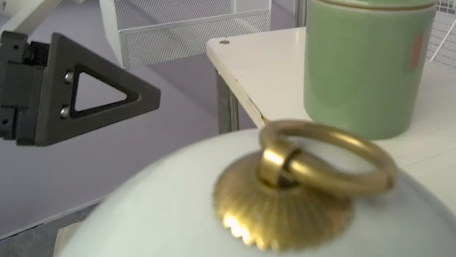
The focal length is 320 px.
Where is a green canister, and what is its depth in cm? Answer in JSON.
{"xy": [372, 7], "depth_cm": 17.1}
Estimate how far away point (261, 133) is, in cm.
5.5
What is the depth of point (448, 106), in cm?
24.1
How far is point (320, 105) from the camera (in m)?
0.21
